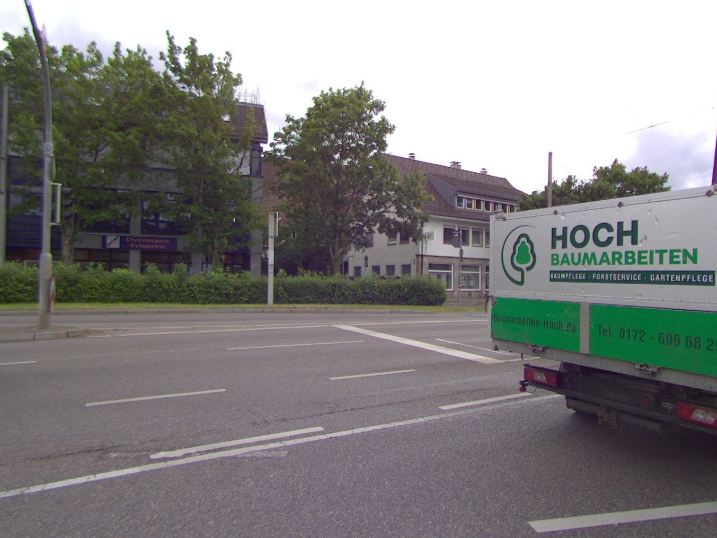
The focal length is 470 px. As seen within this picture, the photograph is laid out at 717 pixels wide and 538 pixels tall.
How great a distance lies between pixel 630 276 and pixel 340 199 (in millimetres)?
28006

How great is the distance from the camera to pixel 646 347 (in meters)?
2.63

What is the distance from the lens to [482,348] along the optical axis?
3669 mm

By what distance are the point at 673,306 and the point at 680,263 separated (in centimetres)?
23

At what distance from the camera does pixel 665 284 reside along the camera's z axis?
253 cm

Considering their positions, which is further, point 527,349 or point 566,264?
point 527,349

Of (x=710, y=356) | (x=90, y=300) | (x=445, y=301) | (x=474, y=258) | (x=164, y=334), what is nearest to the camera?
(x=710, y=356)

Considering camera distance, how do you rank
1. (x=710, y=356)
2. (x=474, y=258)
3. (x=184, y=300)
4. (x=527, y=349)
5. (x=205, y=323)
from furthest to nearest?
1. (x=184, y=300)
2. (x=205, y=323)
3. (x=474, y=258)
4. (x=527, y=349)
5. (x=710, y=356)

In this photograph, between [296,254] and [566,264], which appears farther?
[296,254]

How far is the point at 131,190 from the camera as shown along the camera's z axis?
27267 mm

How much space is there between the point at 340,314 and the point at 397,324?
2.83m

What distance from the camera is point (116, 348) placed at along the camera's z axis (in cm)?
863

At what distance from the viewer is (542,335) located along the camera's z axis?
3208 mm

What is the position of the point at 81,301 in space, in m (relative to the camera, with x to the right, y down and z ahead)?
(-9.58, 1.09, 16.34)

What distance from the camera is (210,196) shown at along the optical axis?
26.9 m

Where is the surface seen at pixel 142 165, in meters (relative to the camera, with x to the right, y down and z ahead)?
(-13.03, -5.97, 28.52)

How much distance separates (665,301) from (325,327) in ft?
32.1

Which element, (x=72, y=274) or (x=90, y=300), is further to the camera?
(x=72, y=274)

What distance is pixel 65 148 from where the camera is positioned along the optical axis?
24.0 metres

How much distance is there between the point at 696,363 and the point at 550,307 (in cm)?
86

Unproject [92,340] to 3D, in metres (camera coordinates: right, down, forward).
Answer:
(-5.43, 1.40, 9.63)

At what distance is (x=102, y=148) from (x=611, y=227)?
3358 centimetres

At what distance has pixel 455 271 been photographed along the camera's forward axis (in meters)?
3.99
